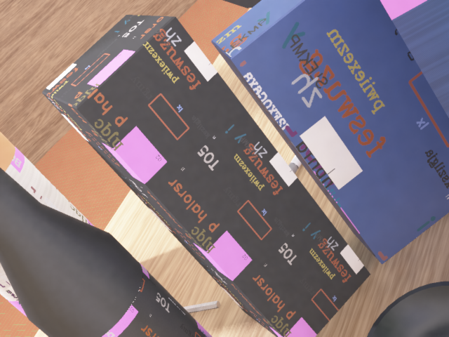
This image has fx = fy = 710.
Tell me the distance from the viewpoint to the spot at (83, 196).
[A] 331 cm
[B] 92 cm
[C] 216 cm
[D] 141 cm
[A] 331 cm
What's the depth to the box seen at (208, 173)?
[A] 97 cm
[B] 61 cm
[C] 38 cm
[C] 38 cm
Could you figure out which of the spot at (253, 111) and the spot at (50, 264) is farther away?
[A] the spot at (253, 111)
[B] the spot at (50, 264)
[A] the spot at (253, 111)
